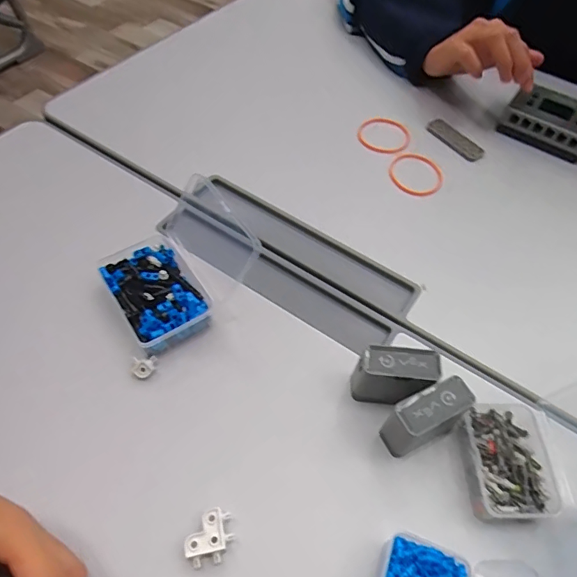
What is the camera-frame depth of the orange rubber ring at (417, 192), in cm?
51.9
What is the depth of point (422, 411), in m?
0.32
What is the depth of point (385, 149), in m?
0.55
